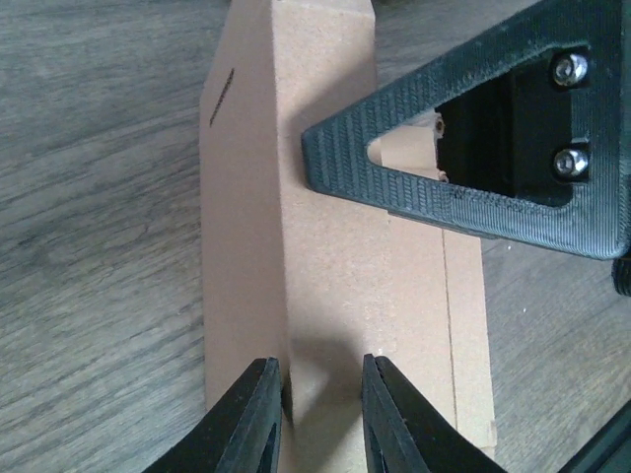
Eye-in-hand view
**Question:** Please tell me the depth of point (532, 104) as seen from the camera.
(A) 0.098 meters
(B) 0.064 meters
**Answer:** A

**Question:** what depth is point (414, 371) at
(A) 0.504 meters
(B) 0.252 meters
(C) 0.063 meters
(D) 0.126 meters
**Answer:** B

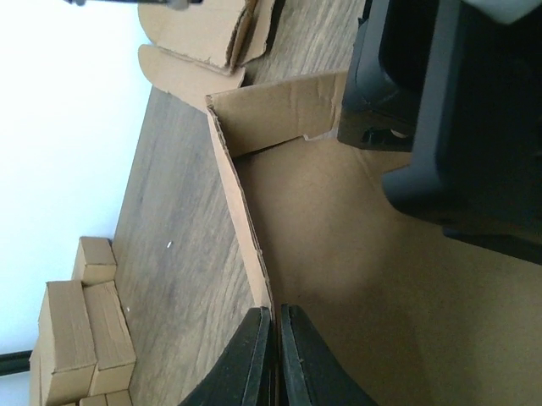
**Question:** Please tell me the depth of point (340, 59) as seen from the camera.
(A) 0.383 meters
(B) 0.235 meters
**Answer:** B

**Question:** what depth is point (87, 100) at
(A) 0.539 meters
(B) 0.301 meters
**Answer:** A

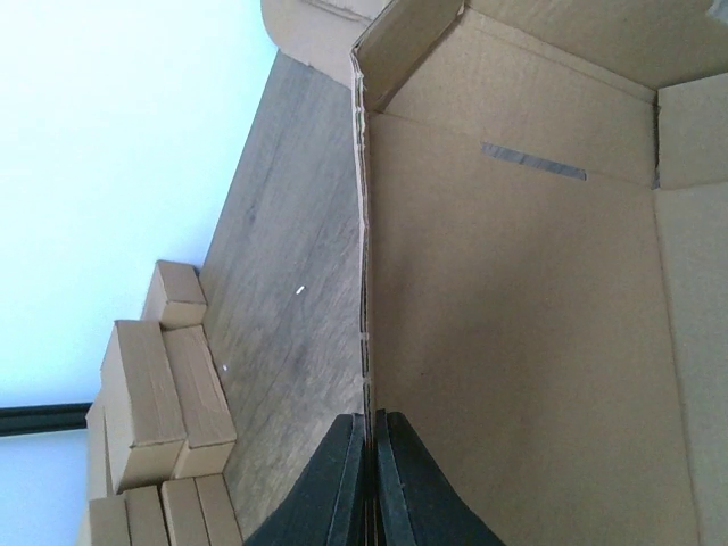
**Question:** Please tell me the depth of point (228, 416) as seen from the camera.
(A) 0.494 meters
(B) 0.314 meters
**Answer:** A

**Question:** what depth is point (114, 71) at
(A) 0.466 meters
(B) 0.213 meters
**Answer:** A

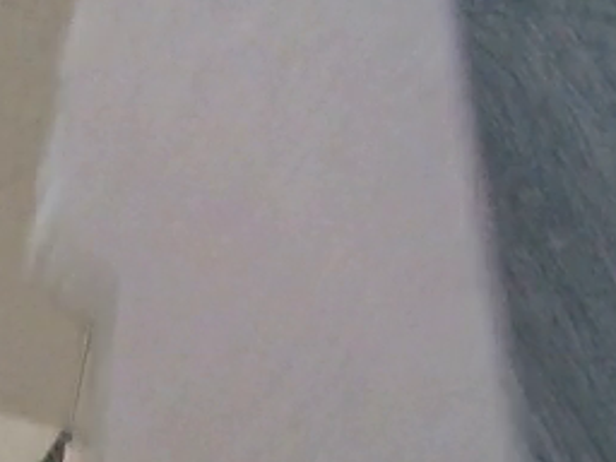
**Question:** Please tell me the depth of point (540, 155) as seen from the camera.
(A) 0.192 meters
(B) 0.367 meters
**Answer:** B

**Question:** what depth is point (614, 429) at
(A) 0.094 meters
(B) 0.320 meters
(C) 0.213 meters
(D) 0.141 meters
**Answer:** B

